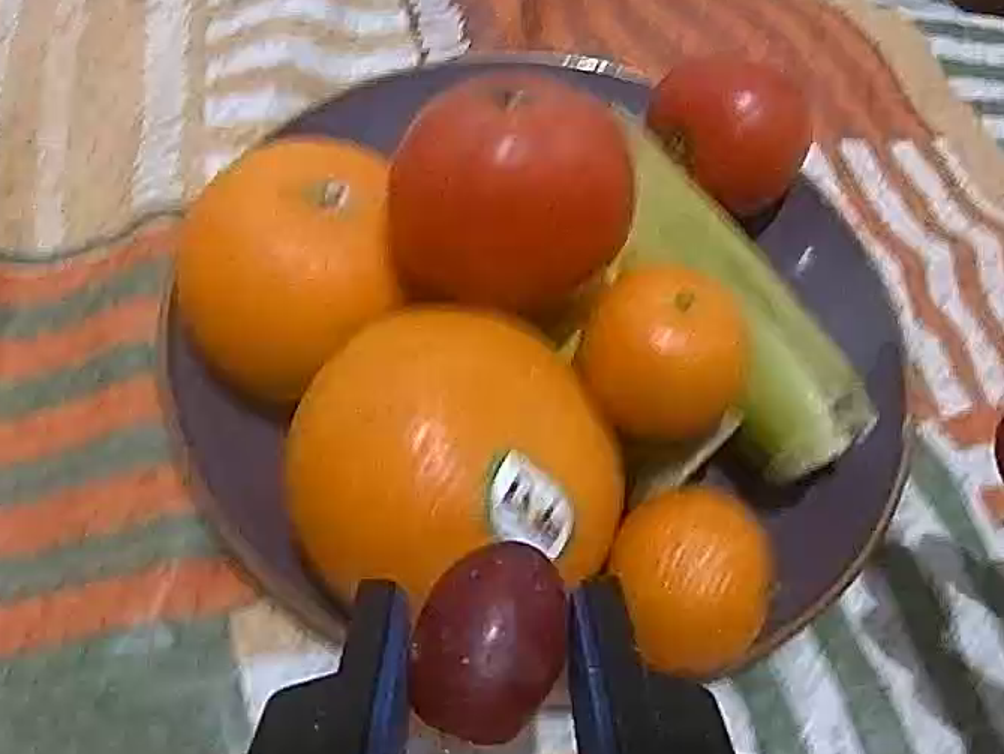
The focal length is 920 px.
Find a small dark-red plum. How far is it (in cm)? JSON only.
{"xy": [490, 637], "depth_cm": 10.9}
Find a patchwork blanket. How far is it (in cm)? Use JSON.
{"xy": [15, 128], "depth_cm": 25.2}
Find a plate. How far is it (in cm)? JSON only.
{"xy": [854, 293], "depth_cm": 24.5}
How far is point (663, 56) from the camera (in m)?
0.32
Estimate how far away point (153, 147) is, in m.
0.26
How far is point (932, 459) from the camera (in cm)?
22.8
